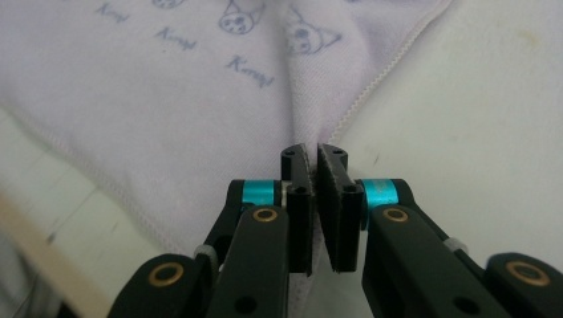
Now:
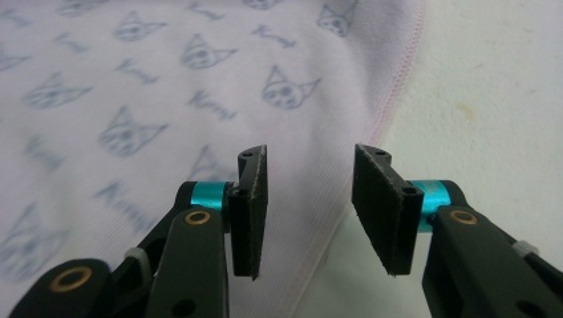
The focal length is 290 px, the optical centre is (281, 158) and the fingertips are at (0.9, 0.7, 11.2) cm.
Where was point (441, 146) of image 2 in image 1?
[498, 69]
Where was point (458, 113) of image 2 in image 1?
[520, 40]
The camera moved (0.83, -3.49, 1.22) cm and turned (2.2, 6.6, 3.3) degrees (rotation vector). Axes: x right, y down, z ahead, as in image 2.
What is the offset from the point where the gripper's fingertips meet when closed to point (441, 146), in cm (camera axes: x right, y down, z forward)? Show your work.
Match in image 1: (498, 69)
Lens distortion: small
Without the rotation = (498, 69) rotated by (-2.2, -6.6, -3.3) degrees = (443, 77)
Parallax in y = 77 - 146 = -69 px
Pixels from centre = 77 - 158 = -81 px
Depth = (focal length * move down - pixels from centre * move ahead) / parallax = (290 * (-3.49) - (-81) * 1.22) / (-69) = (-1012.1 - (-98.82)) / (-69) = -913.28 / (-69) = 13.2 cm
Right of the camera = (x - centre x) * depth / focal length = (441 - 281) * 13.2 / 290 = 7.3 cm
Down from the camera = (y - centre y) * depth / focal length = (146 - 158) * 13.2 / 290 = -0.5 cm
From the fingertips = (right, down, depth) - fingertips = (7.3, -0.5, 13.2) - (0.9, 0.7, 11.2) = (6.4, -1.2, 2.0) cm
Between the fingers? no
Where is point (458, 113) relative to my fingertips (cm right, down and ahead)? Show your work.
Match in image 1: (520, 40)
Lens distortion: small
Without the rotation = (520, 40) rotated by (-2.2, -6.6, -3.3) degrees = (460, 50)
Parallax in y = 50 - 113 = -63 px
Pixels from centre = 50 - 158 = -108 px
Depth = (focal length * move down - pixels from centre * move ahead) / parallax = (290 * (-3.49) - (-108) * 1.22) / (-63) = (-1012.1 - (-131.76)) / (-63) = -880.34 / (-63) = 14.0 cm
Right of the camera = (x - centre x) * depth / focal length = (458 - 281) * 14.0 / 290 = 8.5 cm
Down from the camera = (y - centre y) * depth / focal length = (113 - 158) * 14.0 / 290 = -2.2 cm
From the fingertips = (right, down, depth) - fingertips = (8.5, -2.2, 14.0) - (0.9, 0.7, 11.2) = (7.6, -2.9, 2.8) cm
Between the fingers? no
